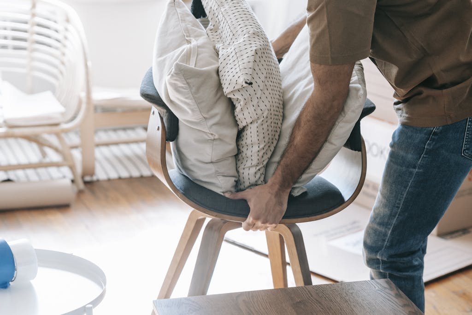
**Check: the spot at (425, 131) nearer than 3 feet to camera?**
nope

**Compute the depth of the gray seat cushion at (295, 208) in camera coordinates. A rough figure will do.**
approx. 7 feet

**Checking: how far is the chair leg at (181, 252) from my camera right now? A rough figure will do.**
approx. 8 feet

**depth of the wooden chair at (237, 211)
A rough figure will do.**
approx. 7 feet

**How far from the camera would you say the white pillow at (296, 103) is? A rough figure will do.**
approx. 7 feet

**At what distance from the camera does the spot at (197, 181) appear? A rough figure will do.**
approx. 8 feet

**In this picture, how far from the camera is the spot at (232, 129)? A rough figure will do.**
approx. 7 feet

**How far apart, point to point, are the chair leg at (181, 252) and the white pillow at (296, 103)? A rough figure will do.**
approx. 2 feet

